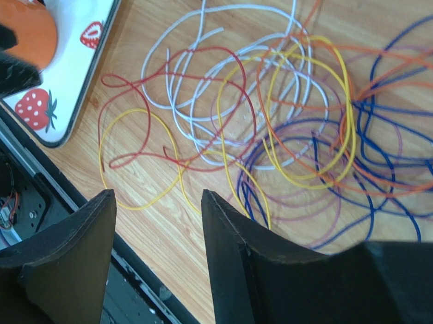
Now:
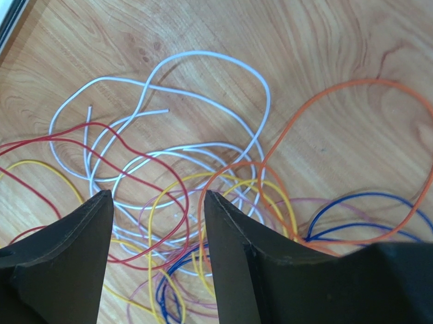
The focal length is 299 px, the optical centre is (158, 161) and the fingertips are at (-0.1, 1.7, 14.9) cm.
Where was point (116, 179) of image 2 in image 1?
[192, 101]
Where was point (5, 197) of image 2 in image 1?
[113, 150]
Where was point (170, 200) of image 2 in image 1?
[236, 103]
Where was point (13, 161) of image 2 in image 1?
[118, 116]
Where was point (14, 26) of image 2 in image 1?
[114, 16]
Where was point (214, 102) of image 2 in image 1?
[251, 5]
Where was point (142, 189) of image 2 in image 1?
[213, 102]
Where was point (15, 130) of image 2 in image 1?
[119, 91]
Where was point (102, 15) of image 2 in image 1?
out of view
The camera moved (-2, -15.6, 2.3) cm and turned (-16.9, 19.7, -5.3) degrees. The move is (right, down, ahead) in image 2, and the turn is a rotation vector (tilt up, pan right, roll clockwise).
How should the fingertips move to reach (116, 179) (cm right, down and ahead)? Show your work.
Match in image 1: (192, 101)
Lens distortion: small
Without the rotation = (192, 101) rotated by (16.9, -19.7, 5.3) degrees = (96, -4)
Parallax in y = -4 − 179 = -183 px
Pixels from centre = -4 − 161 = -165 px
Depth = (focal length × move down − pixels from centre × move ahead) / parallax = (299 × (-15.6) − (-165) × 2.3) / (-183) = (-4664.4 − (-379.5)) / (-183) = -4284.9 / (-183) = 23.4 cm
Right of the camera = (x − centre x) × depth / focal length = (116 − 158) × 23.4 / 299 = -3.3 cm
Down from the camera = (y − centre y) × depth / focal length = (179 − 161) × 23.4 / 299 = 1.4 cm
From the fingertips = (right, down, depth) − fingertips = (-3.3, 1.4, 23.4) − (-0.1, 1.7, 14.9) = (-3.2, -0.3, 8.5) cm
Would the fingertips close on that exact spot? no
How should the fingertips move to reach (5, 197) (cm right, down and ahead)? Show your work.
Match in image 1: (113, 150)
Lens distortion: small
Without the rotation = (113, 150) rotated by (16.9, -19.7, 5.3) degrees = (-4, 39)
Parallax in y = 39 − 197 = -158 px
Pixels from centre = 39 − 161 = -122 px
Depth = (focal length × move down − pixels from centre × move ahead) / parallax = (299 × (-15.6) − (-122) × 2.3) / (-158) = (-4664.4 − (-280.6)) / (-158) = -4383.8 / (-158) = 27.7 cm
Right of the camera = (x − centre x) × depth / focal length = (5 − 158) × 27.7 / 299 = -14.2 cm
Down from the camera = (y − centre y) × depth / focal length = (197 − 161) × 27.7 / 299 = 3.3 cm
From the fingertips = (right, down, depth) − fingertips = (-14.2, 3.3, 27.7) − (-0.1, 1.7, 14.9) = (-14.1, 1.6, 12.8) cm
Would the fingertips close on that exact spot? no
